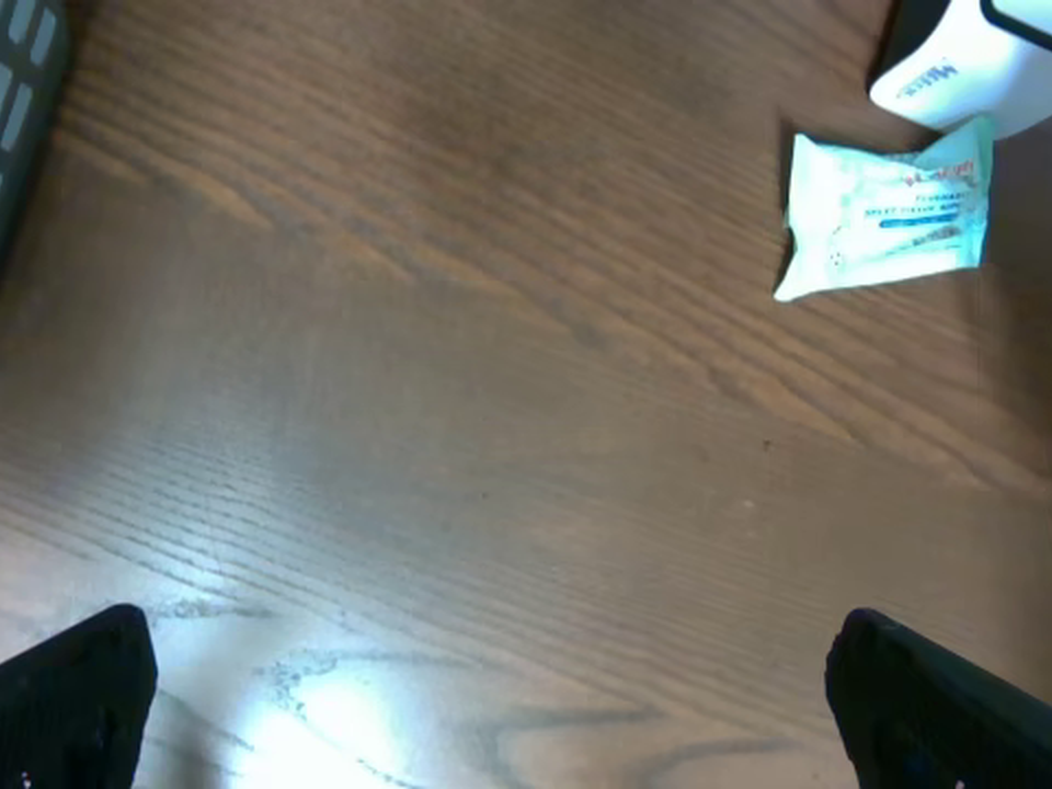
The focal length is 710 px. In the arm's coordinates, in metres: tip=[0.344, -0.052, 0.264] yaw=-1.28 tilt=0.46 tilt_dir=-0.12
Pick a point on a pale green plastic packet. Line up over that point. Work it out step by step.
Pale green plastic packet: pixel (888, 211)
Spot straight below the gripper: (377, 440)
Offset right in the image ≈ 0.280 m
Offset up in the image ≈ 0.129 m
Image right, in the arm's axes = (cos(yaw), sin(yaw)) = (cos(-1.28), sin(-1.28)) = (0.287, -0.958)
Image up, in the arm's axes = (-sin(yaw), cos(yaw)) = (0.958, 0.287)
Move = offset right * image right + offset up * image up = 0.280 * (0.287, -0.958) + 0.129 * (0.958, 0.287) = (0.204, -0.231) m
New position = tip + move = (0.344, -0.052) + (0.204, -0.231) = (0.548, -0.283) m
Distance to move = sqrt(0.204^2 + (-0.231)^2) = 0.308 m
Lined up before the move (within 0.02 m)? 0.308 >= 0.02, so no
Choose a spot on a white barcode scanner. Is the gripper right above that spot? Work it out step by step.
White barcode scanner: pixel (980, 55)
Spot straight below the gripper: (377, 440)
Offset right in the image ≈ 0.291 m
Offset up in the image ≈ 0.197 m
Image right, in the arm's axes = (cos(yaw), sin(yaw)) = (cos(-1.28), sin(-1.28)) = (0.287, -0.958)
Image up, in the arm's axes = (-sin(yaw), cos(yaw)) = (0.958, 0.287)
Move = offset right * image right + offset up * image up = 0.291 * (0.287, -0.958) + 0.197 * (0.958, 0.287) = (0.272, -0.222) m
New position = tip + move = (0.344, -0.052) + (0.272, -0.222) = (0.616, -0.274) m
Distance to move = sqrt(0.272^2 + (-0.222)^2) = 0.351 m
Lined up (within 0.02 m)? 0.351 >= 0.02, so no
